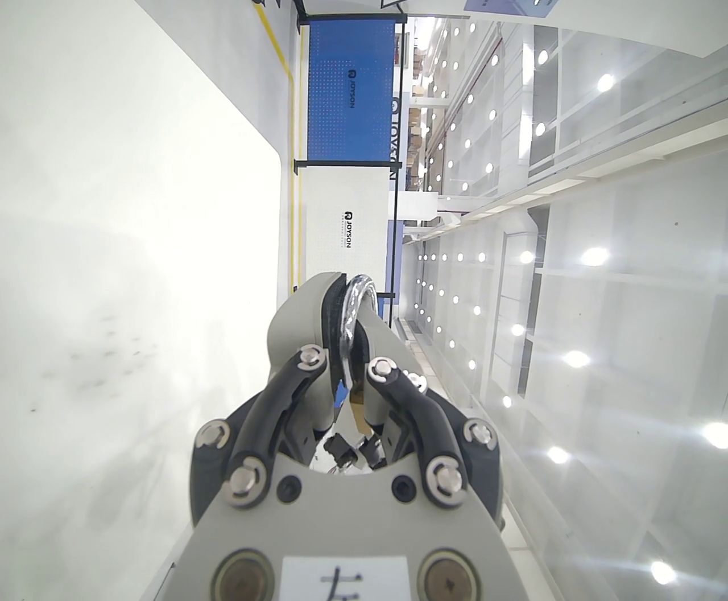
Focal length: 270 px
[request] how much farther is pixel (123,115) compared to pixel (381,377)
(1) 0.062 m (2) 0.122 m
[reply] (2)
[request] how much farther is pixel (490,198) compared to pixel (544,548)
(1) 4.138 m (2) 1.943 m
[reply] (2)
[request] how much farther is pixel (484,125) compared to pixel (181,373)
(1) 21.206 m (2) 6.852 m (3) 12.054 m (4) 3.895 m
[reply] (2)
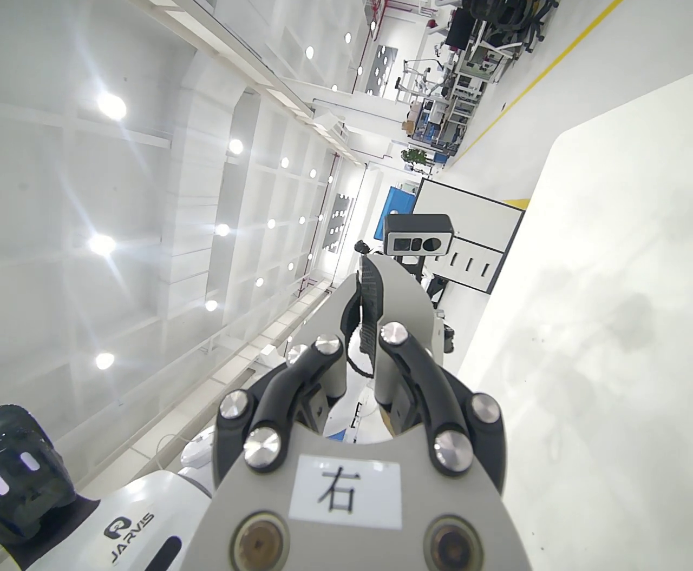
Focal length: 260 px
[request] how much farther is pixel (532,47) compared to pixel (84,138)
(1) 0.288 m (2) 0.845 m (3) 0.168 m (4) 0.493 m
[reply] (2)
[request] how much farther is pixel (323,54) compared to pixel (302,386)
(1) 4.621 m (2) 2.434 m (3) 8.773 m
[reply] (1)
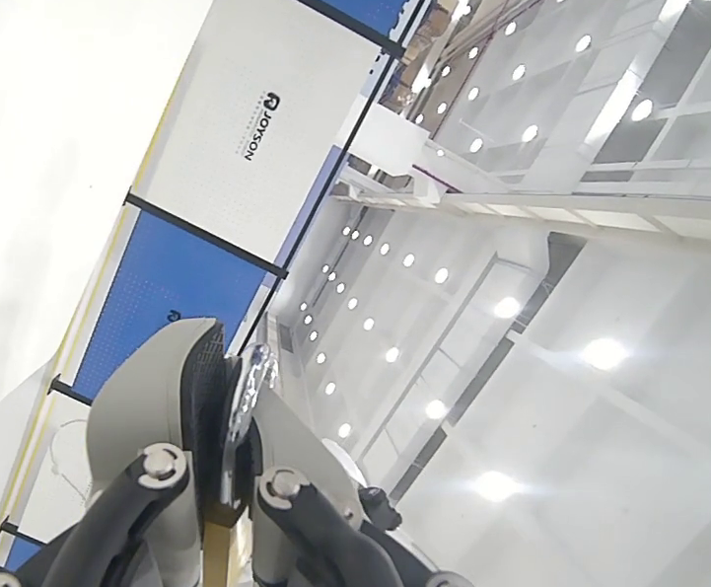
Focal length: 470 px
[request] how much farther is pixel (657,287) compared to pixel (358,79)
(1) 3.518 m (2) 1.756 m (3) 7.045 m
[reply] (1)
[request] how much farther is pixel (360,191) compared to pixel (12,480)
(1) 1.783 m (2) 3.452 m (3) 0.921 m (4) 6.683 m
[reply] (4)
